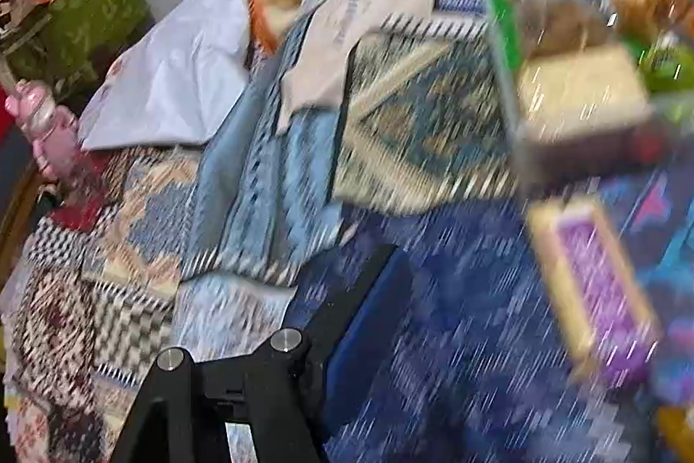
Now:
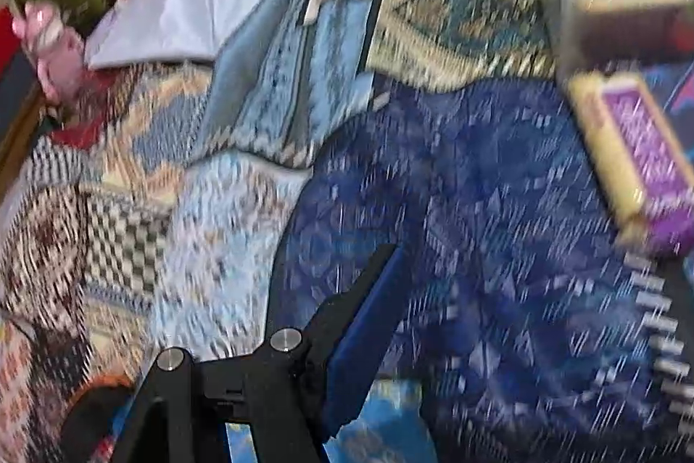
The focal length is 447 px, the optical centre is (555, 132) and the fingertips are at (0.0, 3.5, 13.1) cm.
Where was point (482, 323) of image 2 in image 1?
[450, 454]
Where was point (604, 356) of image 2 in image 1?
out of view
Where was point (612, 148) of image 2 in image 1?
[565, 286]
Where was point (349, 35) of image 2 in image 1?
[318, 152]
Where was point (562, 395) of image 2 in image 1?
out of view
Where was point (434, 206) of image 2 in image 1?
[402, 345]
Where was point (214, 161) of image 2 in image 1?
[203, 282]
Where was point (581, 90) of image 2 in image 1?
[538, 221]
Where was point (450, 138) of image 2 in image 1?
[417, 266]
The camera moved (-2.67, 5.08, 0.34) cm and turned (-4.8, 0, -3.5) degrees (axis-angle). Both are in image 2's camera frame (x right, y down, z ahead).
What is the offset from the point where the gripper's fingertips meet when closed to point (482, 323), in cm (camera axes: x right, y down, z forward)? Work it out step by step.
Match in image 1: (450, 454)
Lens distortion: too large to triangulate
Depth by eye ~ 17.2 cm
Right of the camera ~ -3.0 cm
Down from the camera ~ 7.9 cm
From the fingertips = (right, down, depth) - fingertips = (-3.0, 7.9, 17.2) - (0.0, 3.5, 13.1) = (-3.0, 4.4, 4.1) cm
Between the fingers? no
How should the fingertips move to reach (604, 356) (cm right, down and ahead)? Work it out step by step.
Match in image 1: out of view, so can't triangulate
Depth by eye ~ 16.2 cm
Right of the camera ~ 2.0 cm
Down from the camera ~ 9.0 cm
From the fingertips = (right, down, depth) - fingertips = (2.0, 9.0, 16.2) - (0.0, 3.5, 13.1) = (2.0, 5.5, 3.1) cm
Between the fingers? no
